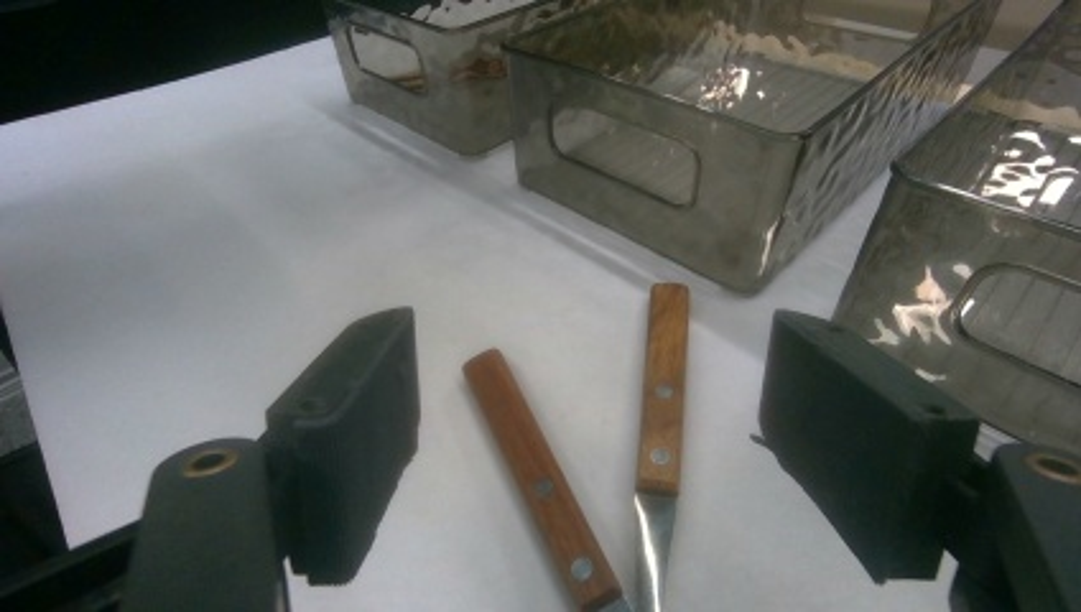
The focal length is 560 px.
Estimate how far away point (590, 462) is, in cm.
18.8
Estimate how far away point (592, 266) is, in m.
0.263
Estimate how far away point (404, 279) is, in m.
0.262
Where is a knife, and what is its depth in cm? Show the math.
Location: (582, 567)
Edges: (525, 497), (564, 477)
Span in the image = sqrt((564 - 525)**2 + (497 - 477)**2) = 44 px
Real span ~ 1.3 cm
Depth = focal length * real span / span in the image = 560 * 1.3 / 44 = 16.5 cm
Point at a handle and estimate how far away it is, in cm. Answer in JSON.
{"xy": [669, 297], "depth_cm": 22.8}
